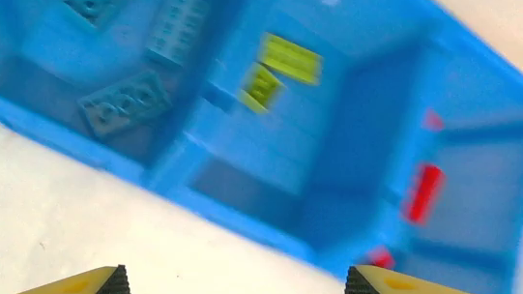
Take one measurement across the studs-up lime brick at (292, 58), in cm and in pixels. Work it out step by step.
True span ≈ 3.4 cm
Edges: (285, 75), (298, 45)
Apparent span = √((298 − 285)² + (75 − 45)²) = 33 px
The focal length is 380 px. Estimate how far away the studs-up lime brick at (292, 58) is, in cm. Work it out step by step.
Distance = focal length × true span ÷ apparent span = 380 × 3.4 ÷ 33 = 39.2 cm
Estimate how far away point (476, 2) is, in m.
0.451
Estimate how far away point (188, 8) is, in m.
0.344
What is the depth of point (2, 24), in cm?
24.4
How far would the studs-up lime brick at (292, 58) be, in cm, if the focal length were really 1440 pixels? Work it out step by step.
Distance = focal length × true span ÷ apparent span = 1440 × 3.4 ÷ 33 = 148.4 cm
